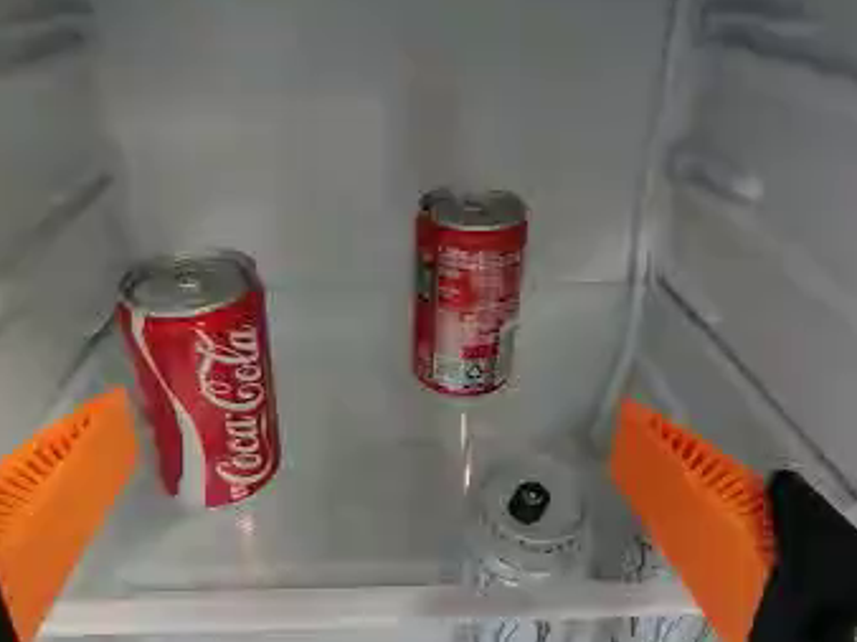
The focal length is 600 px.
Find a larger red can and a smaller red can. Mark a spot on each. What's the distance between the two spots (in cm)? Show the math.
Larger red can: pixel (201, 384), depth ≈ 23.9 cm
Smaller red can: pixel (472, 293), depth ≈ 30.1 cm
Offset across the image ≈ 12.1 cm
Depth offset = 30.1 - 23.9 = 6.2 cm
Distance = √(offset across the image² + depth offset²) = √(12.1² + 6.2²) = 13.6 cm
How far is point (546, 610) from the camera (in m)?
0.229
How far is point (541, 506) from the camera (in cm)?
29.2
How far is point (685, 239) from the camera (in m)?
0.411
